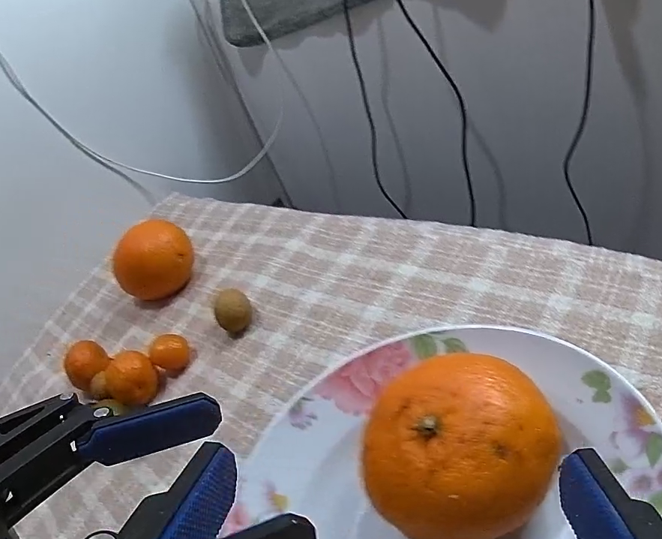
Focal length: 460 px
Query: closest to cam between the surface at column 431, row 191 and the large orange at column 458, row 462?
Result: The large orange at column 458, row 462
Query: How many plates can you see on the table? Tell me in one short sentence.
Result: There is one plate on the table.
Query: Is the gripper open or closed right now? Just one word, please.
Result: Open
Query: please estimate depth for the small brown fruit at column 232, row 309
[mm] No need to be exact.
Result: About 295 mm
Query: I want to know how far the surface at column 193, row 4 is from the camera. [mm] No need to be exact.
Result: About 515 mm
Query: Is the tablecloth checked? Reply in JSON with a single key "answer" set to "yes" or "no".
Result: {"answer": "yes"}
